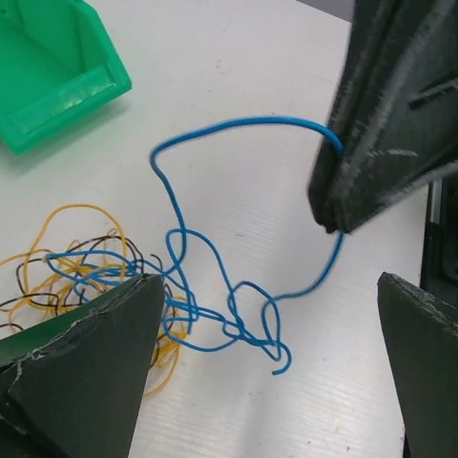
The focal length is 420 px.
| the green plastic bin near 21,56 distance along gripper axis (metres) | 0.300 |
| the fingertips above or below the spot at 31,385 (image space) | above |
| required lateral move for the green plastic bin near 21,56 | left |
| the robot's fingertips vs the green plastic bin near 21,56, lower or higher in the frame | lower |
